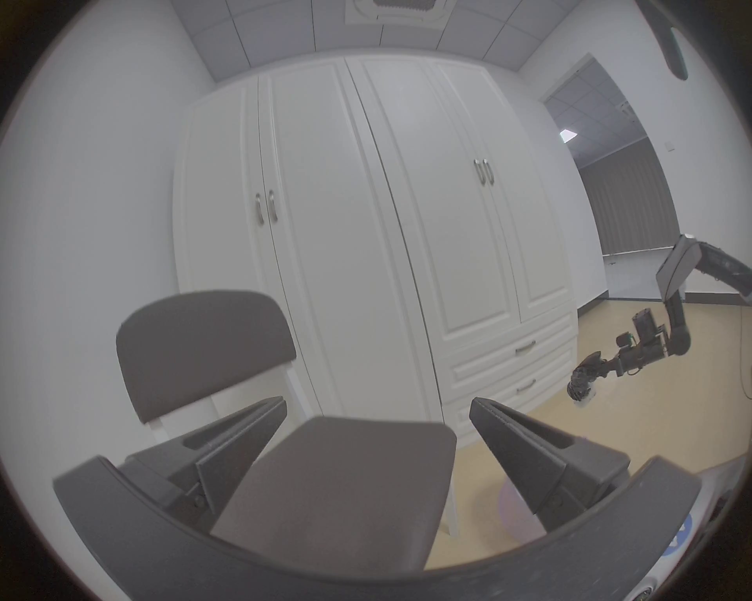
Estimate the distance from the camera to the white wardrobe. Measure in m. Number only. 0.617
